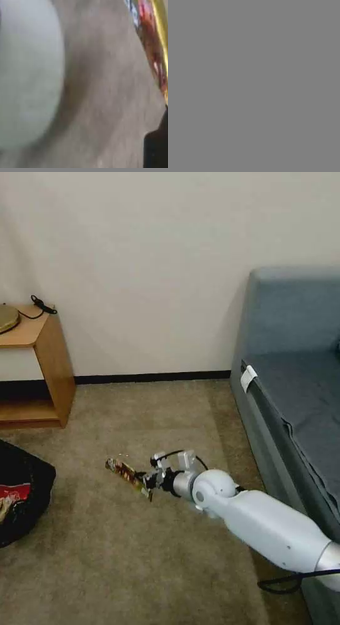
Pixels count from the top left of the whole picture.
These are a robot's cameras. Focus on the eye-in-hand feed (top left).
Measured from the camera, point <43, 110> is 448 mm away.
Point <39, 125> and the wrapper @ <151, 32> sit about 327 mm from each other.
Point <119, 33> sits 545 mm from the camera.
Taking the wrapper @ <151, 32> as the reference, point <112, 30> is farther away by 404 mm.
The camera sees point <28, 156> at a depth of 542 mm.
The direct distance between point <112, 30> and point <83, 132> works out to 176 mm.
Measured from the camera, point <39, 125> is 457 mm away.
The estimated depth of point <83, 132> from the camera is 486 mm.
